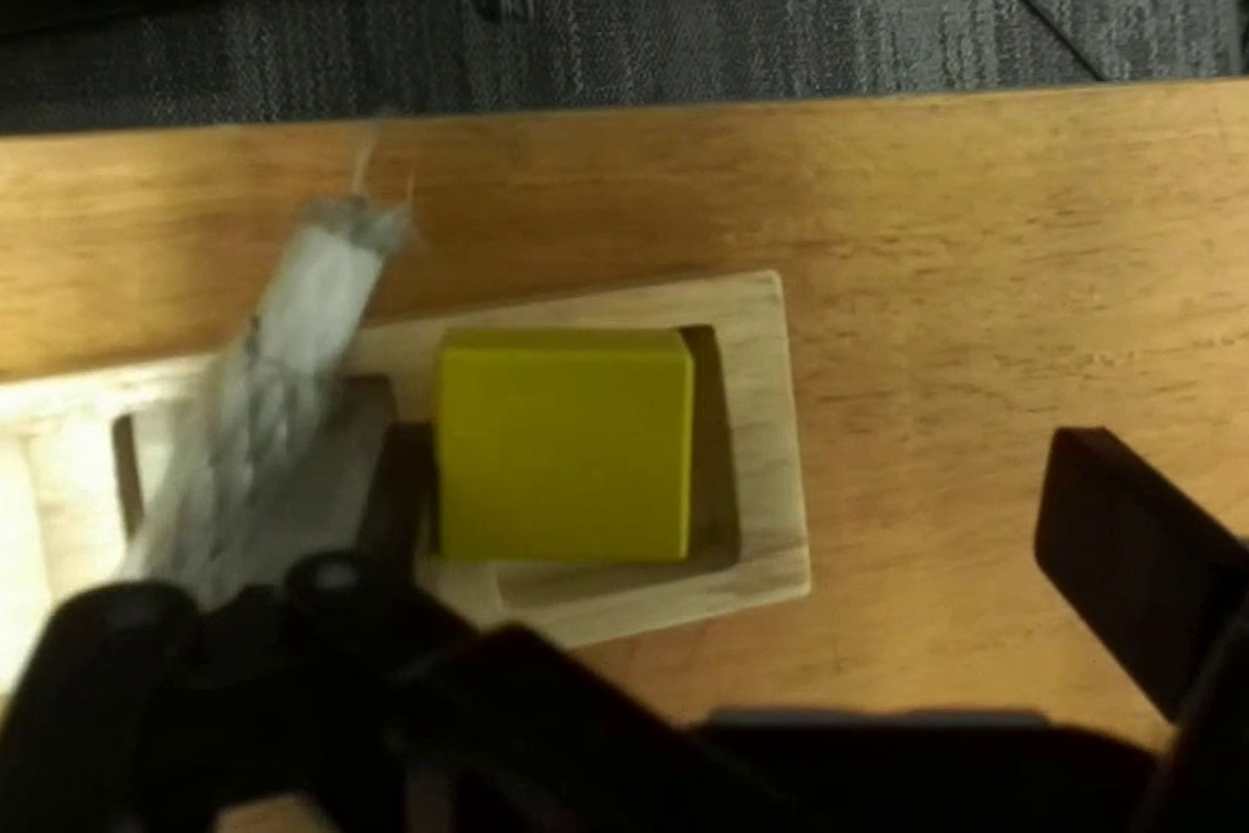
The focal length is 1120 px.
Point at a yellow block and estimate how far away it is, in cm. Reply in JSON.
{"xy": [562, 449], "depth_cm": 13.8}
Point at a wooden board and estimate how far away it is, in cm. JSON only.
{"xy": [761, 371], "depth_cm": 17.5}
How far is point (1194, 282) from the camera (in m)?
0.210
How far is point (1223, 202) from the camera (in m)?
0.211
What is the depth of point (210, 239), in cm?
16.9
